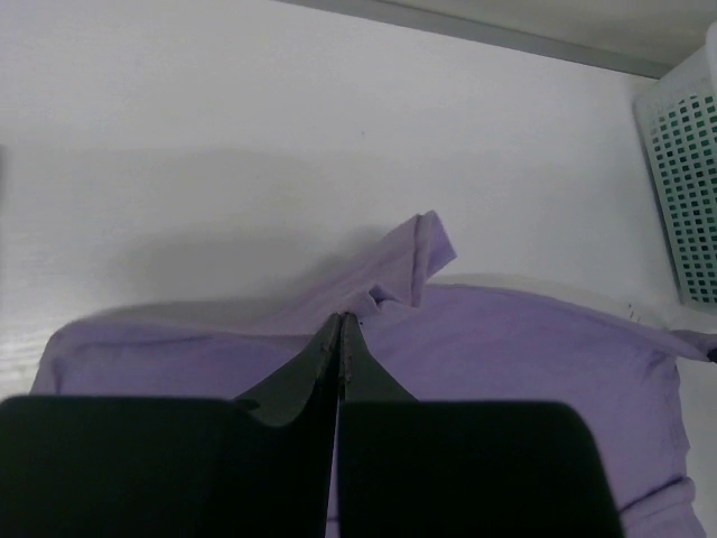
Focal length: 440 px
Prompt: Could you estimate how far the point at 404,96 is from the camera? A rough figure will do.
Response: 39 cm

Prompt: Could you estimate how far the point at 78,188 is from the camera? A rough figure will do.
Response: 27 cm

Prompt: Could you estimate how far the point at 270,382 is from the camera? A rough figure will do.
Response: 9 cm

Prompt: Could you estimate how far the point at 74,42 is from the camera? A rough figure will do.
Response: 28 cm

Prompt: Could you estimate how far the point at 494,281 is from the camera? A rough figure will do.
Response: 42 cm

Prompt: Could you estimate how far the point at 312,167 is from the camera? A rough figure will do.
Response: 35 cm

